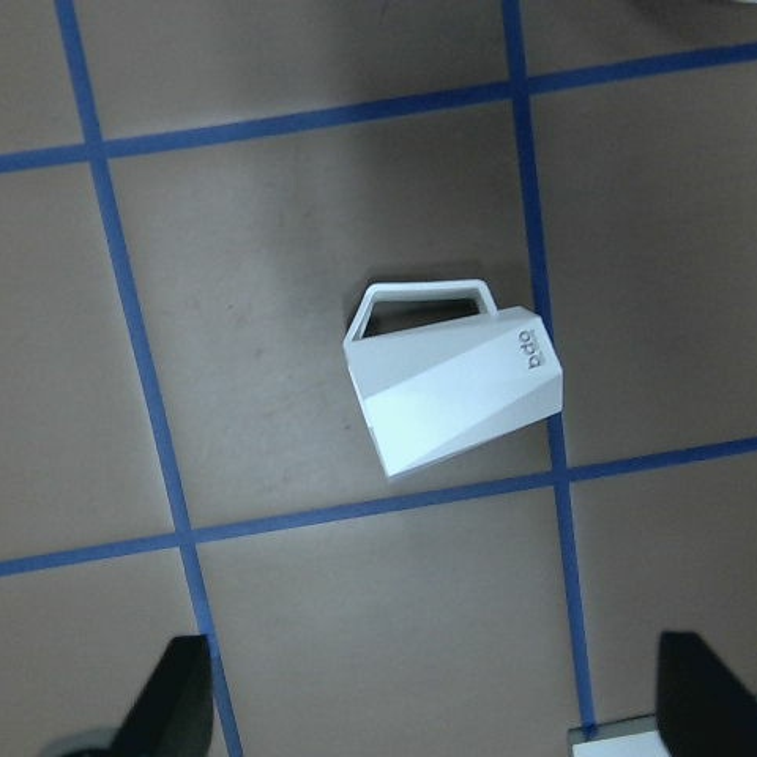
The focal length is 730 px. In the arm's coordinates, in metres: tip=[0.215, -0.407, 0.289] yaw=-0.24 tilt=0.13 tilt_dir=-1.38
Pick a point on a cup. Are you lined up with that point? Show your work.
Cup: at (453, 396)
Going straight down, the gripper lands at: (383, 403)
Error right in the picture ≈ 0.037 m
Error up in the picture ≈ 0.001 m
Picture right, in the arm's axes = (cos(yaw), sin(yaw)) = (cos(-0.24), sin(-0.24)) = (0.971, -0.238)
Picture up, in the arm's axes = (-sin(yaw), cos(yaw)) = (0.238, 0.971)
Move = error right × picture right + error up × picture up = 0.037 × (0.971, -0.238) + 0.001 × (0.238, 0.971) = (0.036, -0.008) m
Target = tip + move = (0.215, -0.407) + (0.036, -0.008) = (0.251, -0.415) m
Length of the move = √(0.036² + (-0.008)²) = 0.037 m
Lined up (within 0.02 m)? 0.037 ≥ 0.02, so no
